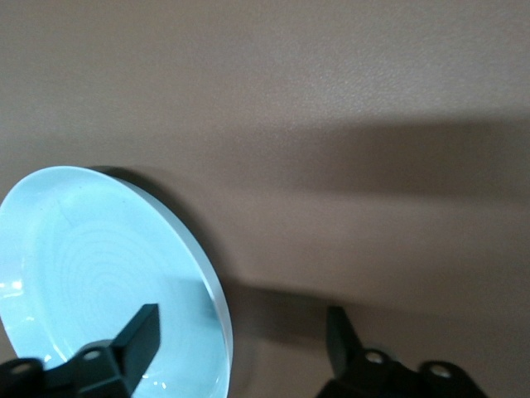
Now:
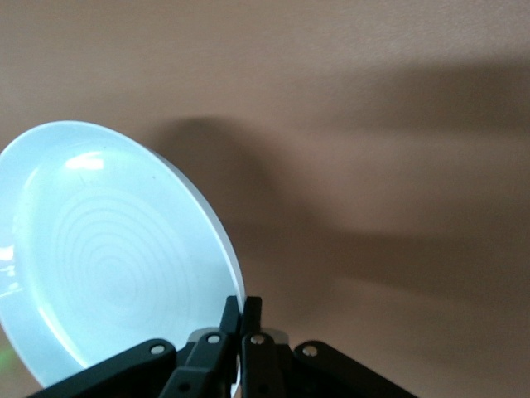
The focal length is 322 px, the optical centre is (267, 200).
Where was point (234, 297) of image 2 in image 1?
on the gripper
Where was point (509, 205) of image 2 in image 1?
[413, 317]
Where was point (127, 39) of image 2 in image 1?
[20, 107]
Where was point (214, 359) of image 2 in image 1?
on the gripper
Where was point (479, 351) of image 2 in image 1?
out of view
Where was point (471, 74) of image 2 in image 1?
[362, 175]
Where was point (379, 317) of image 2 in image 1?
out of view
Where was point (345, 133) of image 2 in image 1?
[241, 227]
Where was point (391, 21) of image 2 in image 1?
[279, 114]
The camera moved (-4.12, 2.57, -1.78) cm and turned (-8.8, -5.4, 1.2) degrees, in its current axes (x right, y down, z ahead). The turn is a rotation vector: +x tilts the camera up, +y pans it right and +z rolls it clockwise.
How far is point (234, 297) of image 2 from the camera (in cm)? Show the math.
In image 1: it moves with the camera, so can't triangulate
Depth by eye ~ 15.4 cm
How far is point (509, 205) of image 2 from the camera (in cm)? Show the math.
In image 1: (413, 317)
Lens distortion: small
With the camera's turn undone = (413, 317) rotated by (8.8, 5.4, -1.2) degrees = (446, 264)
Parallax in x = 446 - 509 = -63 px
Pixels from centre = 446 - 267 = 179 px
Depth = (focal length * move right - pixels from centre * move ahead) / parallax = (322 * (-4.12) - 179 * (-1.78)) / (-63) = (-1326.64 - (-318.62)) / (-63) = -1008.02 / (-63) = 16.0 cm
